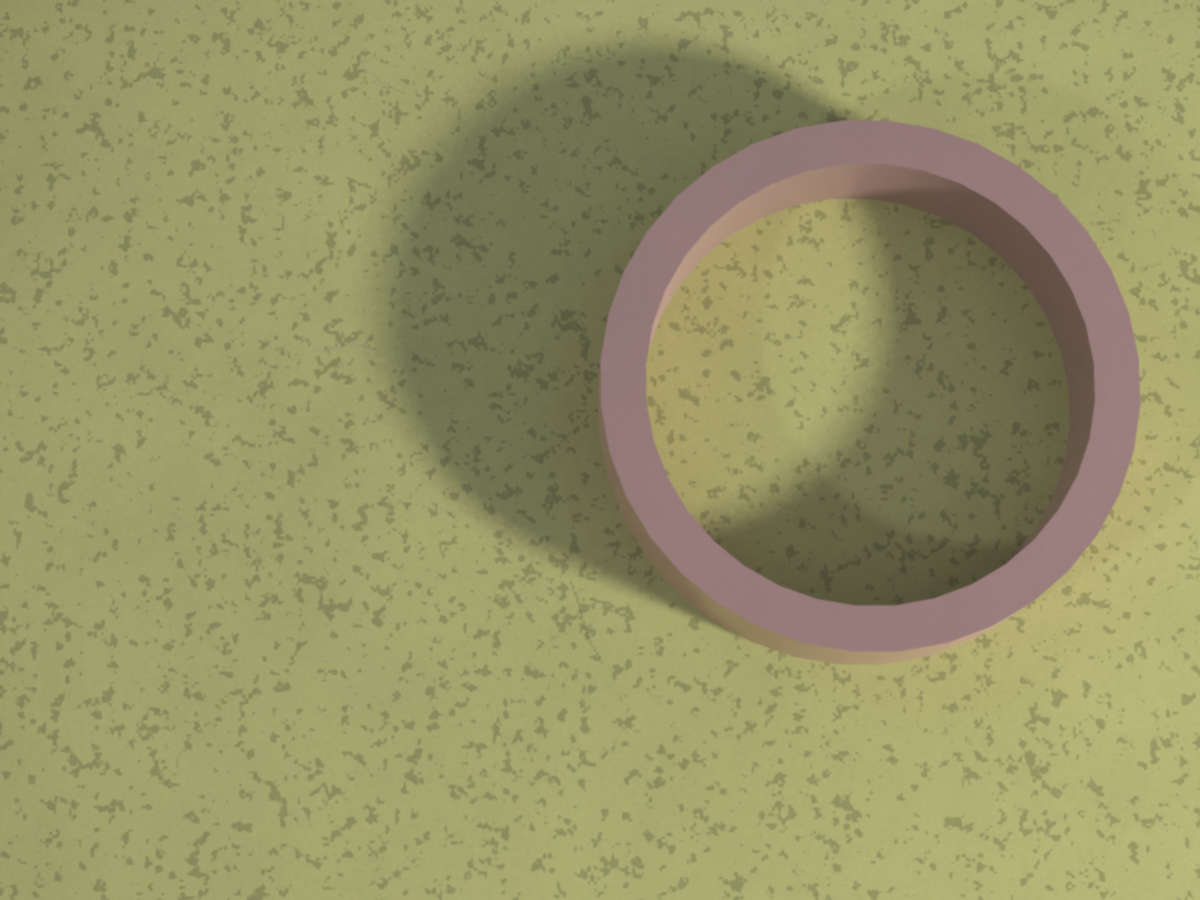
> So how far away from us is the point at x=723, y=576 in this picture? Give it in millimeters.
About 485 mm.
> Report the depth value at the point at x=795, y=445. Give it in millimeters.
About 513 mm.
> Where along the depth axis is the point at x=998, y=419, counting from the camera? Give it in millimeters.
About 515 mm.
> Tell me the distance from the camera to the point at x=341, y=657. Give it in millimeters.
About 506 mm.
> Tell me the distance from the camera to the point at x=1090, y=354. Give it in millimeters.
About 494 mm.
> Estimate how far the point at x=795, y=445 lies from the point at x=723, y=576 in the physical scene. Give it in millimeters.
About 38 mm.
